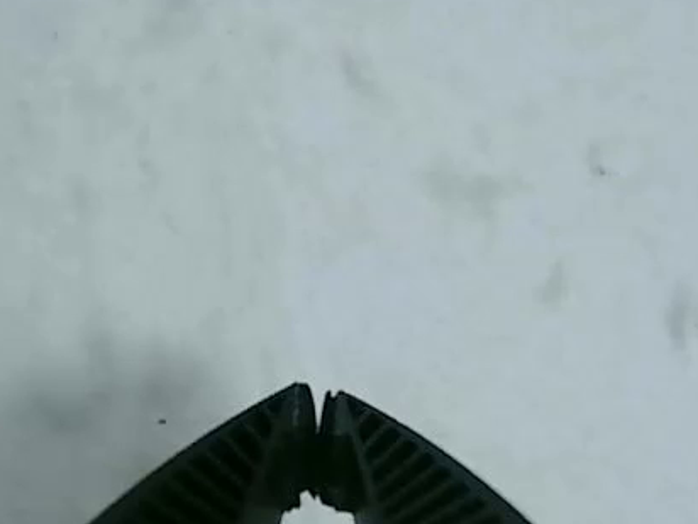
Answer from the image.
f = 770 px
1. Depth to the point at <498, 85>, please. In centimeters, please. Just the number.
15.8
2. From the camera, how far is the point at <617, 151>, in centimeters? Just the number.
16.5
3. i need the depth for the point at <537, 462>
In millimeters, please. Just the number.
146
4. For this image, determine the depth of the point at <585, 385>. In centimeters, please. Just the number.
15.2
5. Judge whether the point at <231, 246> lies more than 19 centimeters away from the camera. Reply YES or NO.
NO
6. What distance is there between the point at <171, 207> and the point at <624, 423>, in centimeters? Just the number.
9.8
